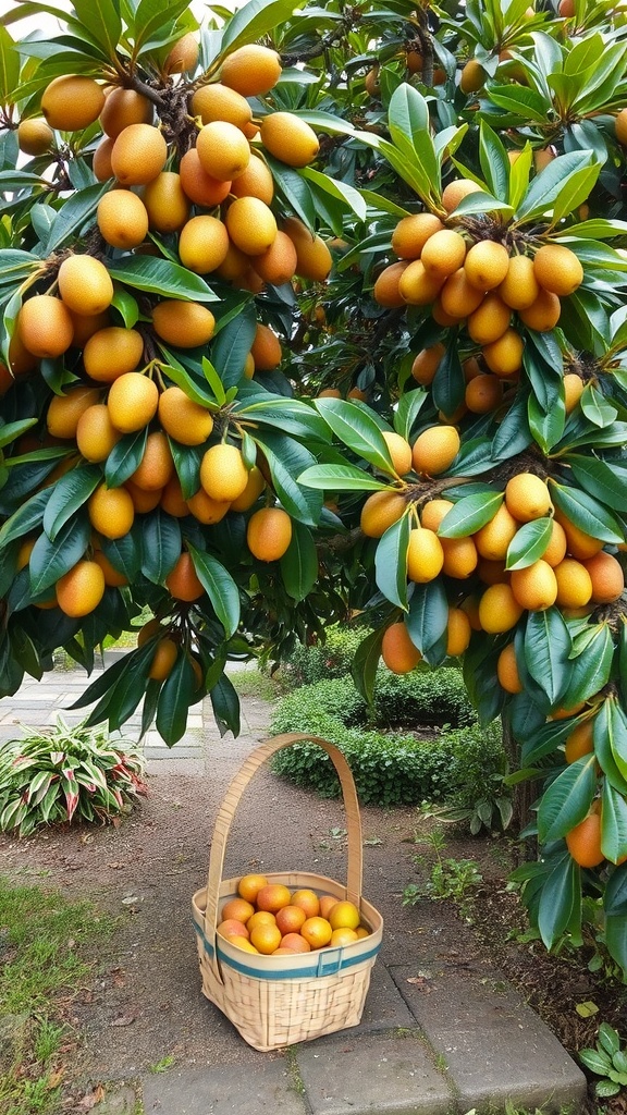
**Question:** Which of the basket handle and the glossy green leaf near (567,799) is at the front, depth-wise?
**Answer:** glossy green leaf

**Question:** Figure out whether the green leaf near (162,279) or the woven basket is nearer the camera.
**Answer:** green leaf

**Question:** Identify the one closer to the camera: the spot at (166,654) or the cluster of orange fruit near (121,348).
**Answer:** cluster of orange fruit near (121,348)

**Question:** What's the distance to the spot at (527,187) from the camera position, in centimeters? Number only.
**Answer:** 102.9

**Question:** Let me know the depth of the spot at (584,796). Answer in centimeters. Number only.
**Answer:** 104.9

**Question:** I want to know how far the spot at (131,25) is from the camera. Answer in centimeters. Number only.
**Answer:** 87.4

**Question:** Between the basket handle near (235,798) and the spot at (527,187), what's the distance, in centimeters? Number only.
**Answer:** 96.0

